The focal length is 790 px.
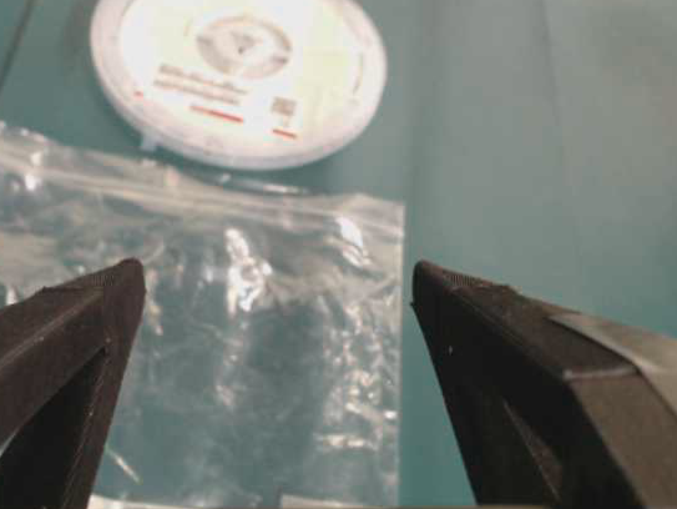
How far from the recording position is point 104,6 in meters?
0.46

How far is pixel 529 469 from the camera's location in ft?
0.39

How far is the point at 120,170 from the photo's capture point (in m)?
0.41

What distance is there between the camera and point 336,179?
0.44 metres

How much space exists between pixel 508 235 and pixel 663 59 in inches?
8.78

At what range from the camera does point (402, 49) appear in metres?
0.51

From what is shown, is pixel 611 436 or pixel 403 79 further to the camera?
pixel 403 79

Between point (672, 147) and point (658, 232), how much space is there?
0.08 meters

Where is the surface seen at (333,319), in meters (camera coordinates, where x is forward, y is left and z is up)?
(0.390, 0.002, -0.032)

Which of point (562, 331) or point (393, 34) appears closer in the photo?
point (562, 331)

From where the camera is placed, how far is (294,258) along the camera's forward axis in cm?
40.5

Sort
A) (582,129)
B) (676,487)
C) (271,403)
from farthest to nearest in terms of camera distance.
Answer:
(582,129), (271,403), (676,487)

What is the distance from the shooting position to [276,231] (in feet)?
1.35

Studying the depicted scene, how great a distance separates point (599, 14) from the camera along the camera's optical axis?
57.9 cm

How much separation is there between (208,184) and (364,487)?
17.5 cm

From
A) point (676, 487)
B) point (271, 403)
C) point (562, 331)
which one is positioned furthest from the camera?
point (271, 403)

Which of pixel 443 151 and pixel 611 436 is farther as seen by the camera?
pixel 443 151

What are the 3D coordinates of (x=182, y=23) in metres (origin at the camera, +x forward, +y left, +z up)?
(0.472, 0.094, 0.139)

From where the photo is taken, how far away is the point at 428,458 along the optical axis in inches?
14.26

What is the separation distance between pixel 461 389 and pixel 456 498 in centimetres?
22.9

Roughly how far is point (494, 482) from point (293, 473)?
223mm

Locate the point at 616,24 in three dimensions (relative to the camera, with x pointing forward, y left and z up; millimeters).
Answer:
(577, -201, 166)

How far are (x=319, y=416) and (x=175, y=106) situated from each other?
19.0 centimetres
